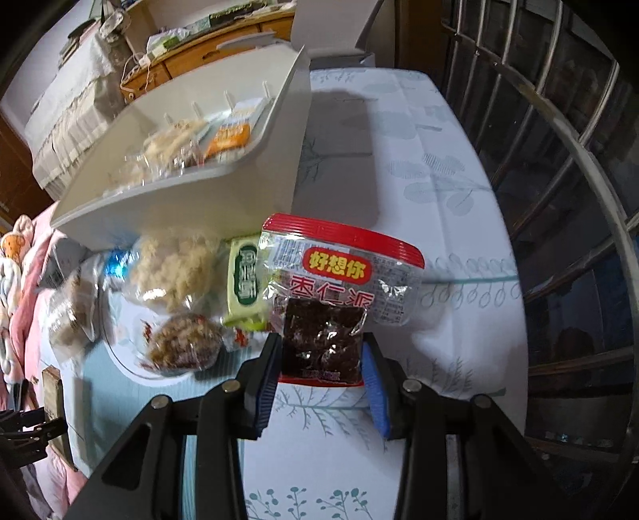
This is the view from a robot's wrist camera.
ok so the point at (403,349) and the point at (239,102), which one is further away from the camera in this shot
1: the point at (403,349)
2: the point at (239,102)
2
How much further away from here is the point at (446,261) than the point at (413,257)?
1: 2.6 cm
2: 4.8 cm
2
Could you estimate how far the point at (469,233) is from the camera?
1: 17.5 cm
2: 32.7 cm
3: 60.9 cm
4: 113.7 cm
1
